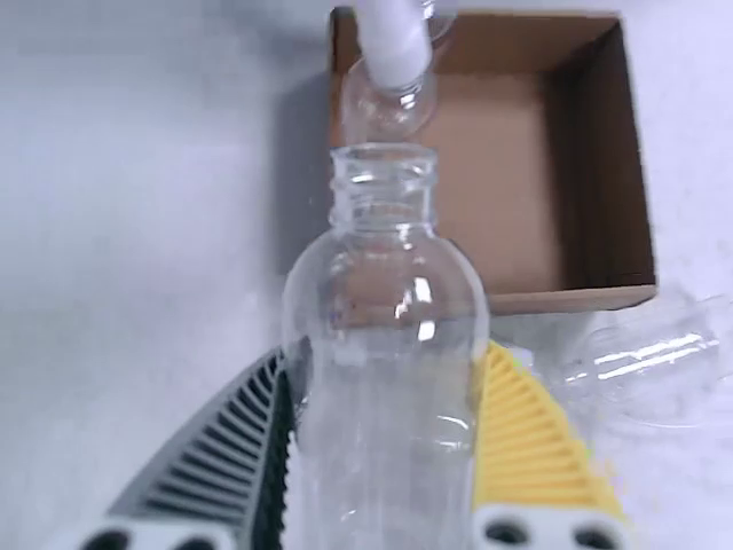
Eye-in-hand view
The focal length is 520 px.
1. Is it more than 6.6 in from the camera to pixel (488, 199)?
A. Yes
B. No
A
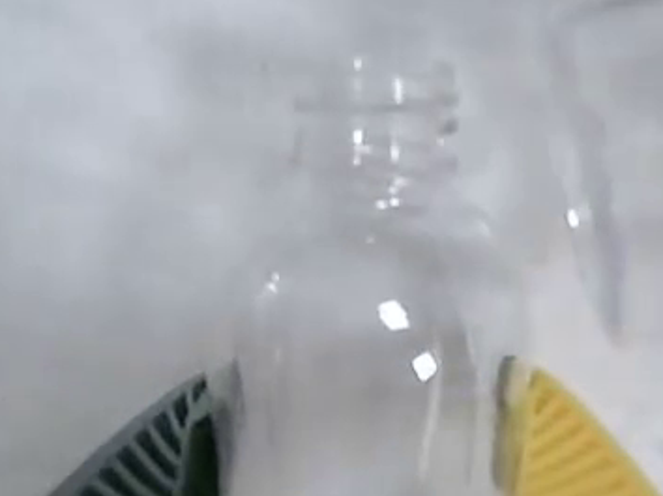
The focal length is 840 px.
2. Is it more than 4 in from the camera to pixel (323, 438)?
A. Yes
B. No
A
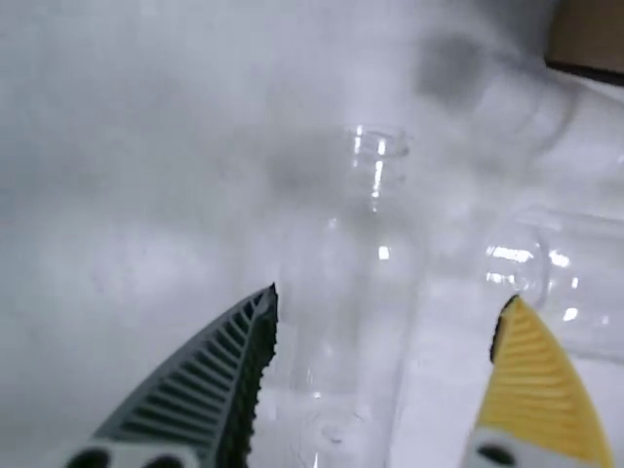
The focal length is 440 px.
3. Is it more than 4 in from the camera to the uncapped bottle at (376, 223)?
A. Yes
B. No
A
